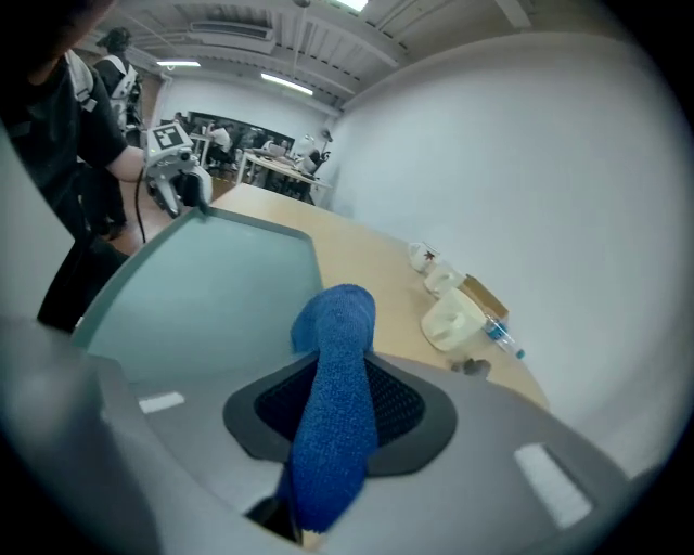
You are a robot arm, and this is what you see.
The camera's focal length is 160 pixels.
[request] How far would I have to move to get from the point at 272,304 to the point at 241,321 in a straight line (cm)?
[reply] around 4.3cm
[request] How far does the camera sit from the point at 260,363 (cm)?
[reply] around 12.5cm
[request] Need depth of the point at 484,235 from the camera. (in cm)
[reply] around 63.9cm
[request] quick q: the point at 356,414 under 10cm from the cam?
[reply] yes
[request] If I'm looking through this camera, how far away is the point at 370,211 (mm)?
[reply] around 1526mm
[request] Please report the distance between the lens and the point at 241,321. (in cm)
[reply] around 14.7cm
